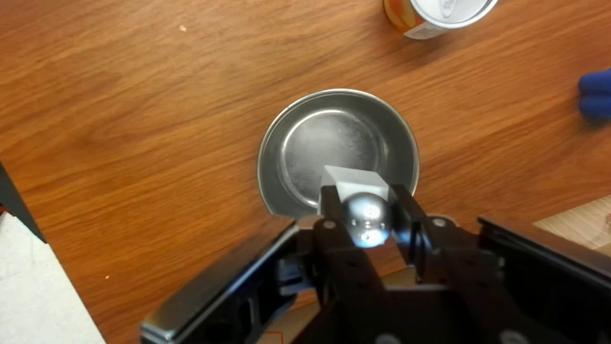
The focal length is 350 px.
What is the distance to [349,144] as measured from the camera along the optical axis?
30.5 cm

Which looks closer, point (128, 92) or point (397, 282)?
point (128, 92)

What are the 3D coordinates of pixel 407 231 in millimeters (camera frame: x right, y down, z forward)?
(41, 24, 143)

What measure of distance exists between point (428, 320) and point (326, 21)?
258 mm

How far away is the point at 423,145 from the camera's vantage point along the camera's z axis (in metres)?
0.31

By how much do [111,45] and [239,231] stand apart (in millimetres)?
191

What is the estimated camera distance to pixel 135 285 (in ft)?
1.10

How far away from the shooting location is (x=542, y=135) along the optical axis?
314mm

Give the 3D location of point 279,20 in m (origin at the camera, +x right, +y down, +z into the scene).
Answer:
(-0.023, -0.124, 0.286)

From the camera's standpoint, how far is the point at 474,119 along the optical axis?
0.31 metres

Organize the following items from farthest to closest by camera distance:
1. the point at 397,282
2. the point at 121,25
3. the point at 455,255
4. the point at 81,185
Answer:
the point at 397,282
the point at 81,185
the point at 121,25
the point at 455,255

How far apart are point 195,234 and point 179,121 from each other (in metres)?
0.10

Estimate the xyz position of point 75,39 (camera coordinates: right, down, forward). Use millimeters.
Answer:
(-188, -108, 285)

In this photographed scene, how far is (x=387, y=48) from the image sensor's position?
0.29 m

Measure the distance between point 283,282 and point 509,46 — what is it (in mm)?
290

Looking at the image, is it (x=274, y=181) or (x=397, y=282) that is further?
(x=397, y=282)

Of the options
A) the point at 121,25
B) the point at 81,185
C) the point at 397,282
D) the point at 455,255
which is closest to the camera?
the point at 455,255

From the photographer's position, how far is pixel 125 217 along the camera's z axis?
1.047 feet

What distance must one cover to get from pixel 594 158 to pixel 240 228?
1.085 feet

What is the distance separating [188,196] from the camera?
31.7 cm

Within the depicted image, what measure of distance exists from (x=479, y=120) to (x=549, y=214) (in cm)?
11.6

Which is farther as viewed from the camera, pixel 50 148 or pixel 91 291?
pixel 91 291

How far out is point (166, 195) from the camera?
0.32 m
